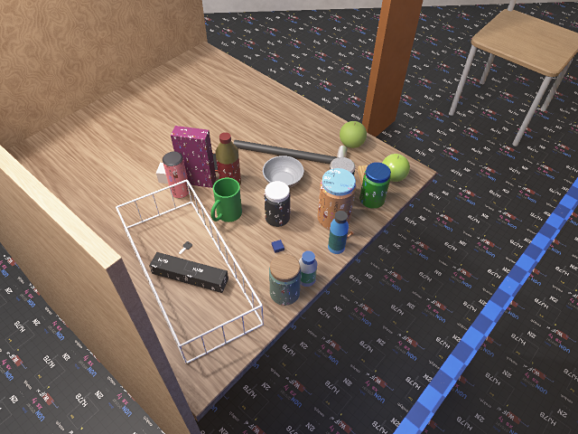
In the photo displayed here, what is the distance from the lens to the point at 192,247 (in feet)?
4.115

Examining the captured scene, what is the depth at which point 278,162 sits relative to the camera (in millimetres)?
1415

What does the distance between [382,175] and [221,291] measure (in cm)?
49.8

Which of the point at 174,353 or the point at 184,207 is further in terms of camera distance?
the point at 184,207

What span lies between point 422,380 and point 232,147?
3.745 ft

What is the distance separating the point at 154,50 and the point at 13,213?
1.050 meters

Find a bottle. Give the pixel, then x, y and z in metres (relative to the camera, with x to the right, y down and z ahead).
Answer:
(338, 232), at (0.118, 0.038, 1.177)

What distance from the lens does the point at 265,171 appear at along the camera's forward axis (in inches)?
54.56

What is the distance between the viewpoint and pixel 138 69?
168.0 centimetres

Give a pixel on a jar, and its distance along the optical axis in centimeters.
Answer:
[336, 195], 118.8 centimeters

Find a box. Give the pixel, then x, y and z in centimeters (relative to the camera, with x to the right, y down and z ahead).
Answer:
(195, 155), at (-24.6, -16.3, 128.8)

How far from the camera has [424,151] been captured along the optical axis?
8.432ft

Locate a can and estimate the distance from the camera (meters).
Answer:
(175, 174), 1.277 meters

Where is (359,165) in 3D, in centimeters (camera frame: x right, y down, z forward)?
(20.5, -14.8, 141.8)

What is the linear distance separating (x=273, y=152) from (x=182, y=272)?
0.480m

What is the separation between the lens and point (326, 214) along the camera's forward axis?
4.098 feet

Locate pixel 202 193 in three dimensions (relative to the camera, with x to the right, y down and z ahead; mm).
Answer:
(-241, -64, 1368)

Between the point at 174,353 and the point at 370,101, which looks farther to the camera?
the point at 370,101

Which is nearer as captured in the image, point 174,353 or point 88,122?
point 174,353

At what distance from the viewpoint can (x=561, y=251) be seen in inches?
85.82

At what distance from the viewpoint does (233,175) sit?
133.7 centimetres
